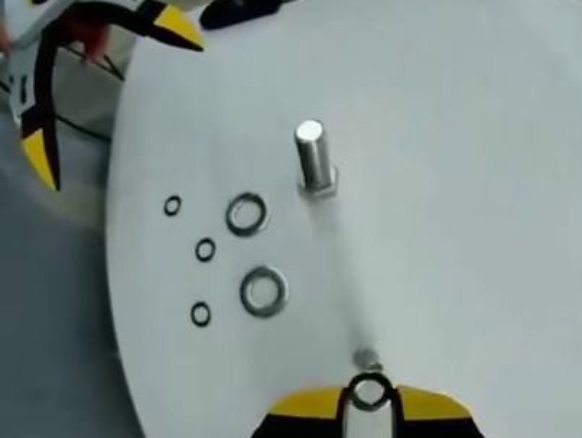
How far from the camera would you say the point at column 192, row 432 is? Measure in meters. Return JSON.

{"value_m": 0.187}

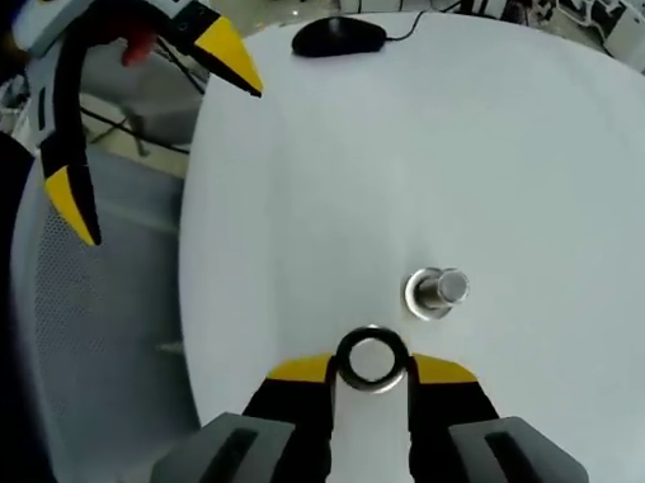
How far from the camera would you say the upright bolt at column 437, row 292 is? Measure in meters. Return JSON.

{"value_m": 0.123}

